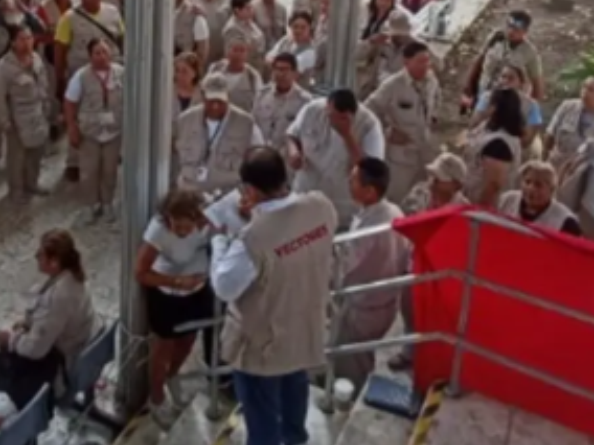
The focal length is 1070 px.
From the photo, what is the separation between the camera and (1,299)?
6.45 meters

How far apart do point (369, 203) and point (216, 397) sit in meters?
1.17

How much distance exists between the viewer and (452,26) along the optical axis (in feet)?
44.6

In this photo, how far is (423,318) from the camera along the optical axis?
4.86 meters

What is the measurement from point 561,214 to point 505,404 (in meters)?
0.97

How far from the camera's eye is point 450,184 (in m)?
5.25

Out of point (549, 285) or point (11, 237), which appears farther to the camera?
point (11, 237)

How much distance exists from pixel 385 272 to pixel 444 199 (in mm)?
484

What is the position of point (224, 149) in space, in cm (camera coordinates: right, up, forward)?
(-43, 43, 636)

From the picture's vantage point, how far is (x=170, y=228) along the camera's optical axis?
4682mm

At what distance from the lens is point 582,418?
14.8ft

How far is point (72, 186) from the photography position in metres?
8.03

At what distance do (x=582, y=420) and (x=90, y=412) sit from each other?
2219mm

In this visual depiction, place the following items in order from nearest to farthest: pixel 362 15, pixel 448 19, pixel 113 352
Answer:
pixel 113 352, pixel 362 15, pixel 448 19

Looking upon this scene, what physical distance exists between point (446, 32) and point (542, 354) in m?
9.03

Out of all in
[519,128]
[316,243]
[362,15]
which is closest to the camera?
[316,243]

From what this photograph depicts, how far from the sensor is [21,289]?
6594 mm

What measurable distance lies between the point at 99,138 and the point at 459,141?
11.8ft

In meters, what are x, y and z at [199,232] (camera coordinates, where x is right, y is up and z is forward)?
(-0.43, -0.05, 4.75)

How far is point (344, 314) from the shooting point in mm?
5184

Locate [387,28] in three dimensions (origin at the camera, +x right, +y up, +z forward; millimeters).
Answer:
(666, 1438, 8020)

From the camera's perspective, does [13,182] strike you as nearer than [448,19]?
Yes
